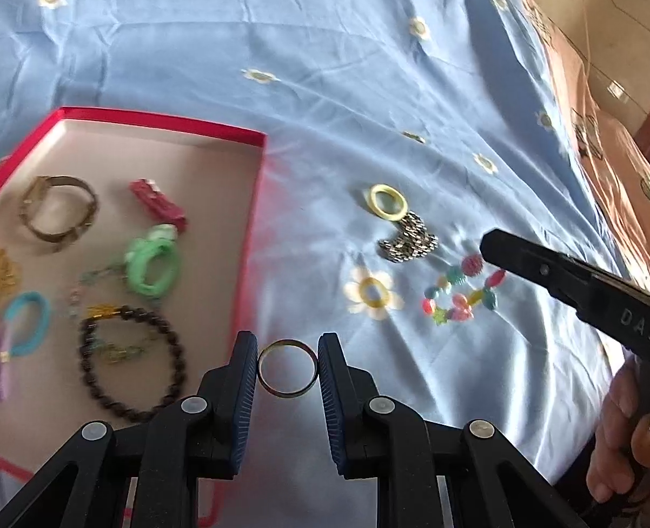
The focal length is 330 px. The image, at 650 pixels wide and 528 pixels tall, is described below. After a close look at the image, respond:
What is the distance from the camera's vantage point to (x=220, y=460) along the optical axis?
6.4 cm

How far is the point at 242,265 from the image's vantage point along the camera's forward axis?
0.638 feet

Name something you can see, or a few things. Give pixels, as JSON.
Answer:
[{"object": "thin gold ring", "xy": [286, 368]}, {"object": "red tray", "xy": [254, 205]}, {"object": "beads", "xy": [460, 300]}]

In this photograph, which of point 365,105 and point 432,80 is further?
point 432,80

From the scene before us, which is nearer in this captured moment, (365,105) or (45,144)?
(45,144)

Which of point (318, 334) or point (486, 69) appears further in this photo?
point (486, 69)

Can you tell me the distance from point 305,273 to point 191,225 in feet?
0.287

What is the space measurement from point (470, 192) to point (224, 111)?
278 mm

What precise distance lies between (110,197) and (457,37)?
678 mm

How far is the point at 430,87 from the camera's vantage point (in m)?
0.502

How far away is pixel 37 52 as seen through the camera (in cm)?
23.7

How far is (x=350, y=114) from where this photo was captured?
35.7 cm

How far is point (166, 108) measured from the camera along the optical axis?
274 mm

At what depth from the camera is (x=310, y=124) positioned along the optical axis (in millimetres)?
327

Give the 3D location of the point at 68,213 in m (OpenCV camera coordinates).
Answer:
(-0.185, -0.037, 0.189)

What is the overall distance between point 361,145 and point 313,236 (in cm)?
14.2

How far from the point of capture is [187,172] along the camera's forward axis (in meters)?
0.250

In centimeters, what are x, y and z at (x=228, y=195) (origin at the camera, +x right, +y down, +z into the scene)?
(-7.4, -5.4, 24.8)
